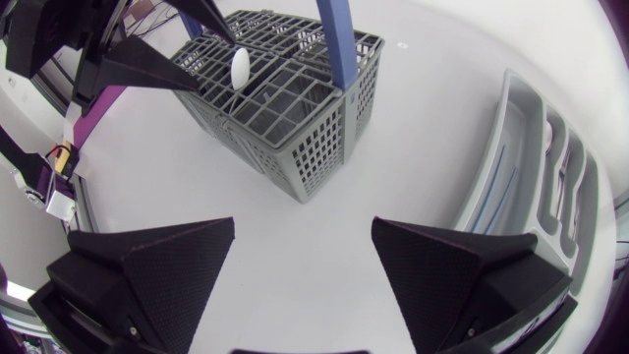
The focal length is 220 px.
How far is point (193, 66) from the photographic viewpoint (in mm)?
196

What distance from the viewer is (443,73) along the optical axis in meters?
0.303

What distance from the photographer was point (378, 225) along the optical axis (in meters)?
0.095

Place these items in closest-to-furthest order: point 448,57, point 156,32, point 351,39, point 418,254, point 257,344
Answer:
1. point 418,254
2. point 351,39
3. point 257,344
4. point 448,57
5. point 156,32

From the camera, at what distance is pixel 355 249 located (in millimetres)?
210

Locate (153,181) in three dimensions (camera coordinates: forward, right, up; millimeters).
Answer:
(286, -233, -24)

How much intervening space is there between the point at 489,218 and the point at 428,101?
7.16 inches

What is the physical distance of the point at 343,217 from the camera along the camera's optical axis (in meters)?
0.226

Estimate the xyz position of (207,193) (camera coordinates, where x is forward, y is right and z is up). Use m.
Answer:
(0.263, -0.123, -0.035)

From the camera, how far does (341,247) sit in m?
0.213

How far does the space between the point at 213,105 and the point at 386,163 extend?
192mm

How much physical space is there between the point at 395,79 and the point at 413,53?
0.301ft

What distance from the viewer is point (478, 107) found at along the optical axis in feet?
0.864

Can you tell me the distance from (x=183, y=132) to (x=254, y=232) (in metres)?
0.208

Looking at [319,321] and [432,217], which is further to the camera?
[432,217]

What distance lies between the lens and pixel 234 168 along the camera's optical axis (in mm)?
273

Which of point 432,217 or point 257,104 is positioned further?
point 432,217

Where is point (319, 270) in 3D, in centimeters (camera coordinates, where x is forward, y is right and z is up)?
(20.5, 1.4, -10.5)

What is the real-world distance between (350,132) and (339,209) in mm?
83

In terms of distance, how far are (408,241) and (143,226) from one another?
0.332 metres

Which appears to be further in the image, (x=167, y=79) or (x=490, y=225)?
(x=490, y=225)

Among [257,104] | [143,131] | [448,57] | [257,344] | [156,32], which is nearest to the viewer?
[257,104]

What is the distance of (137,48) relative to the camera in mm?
107
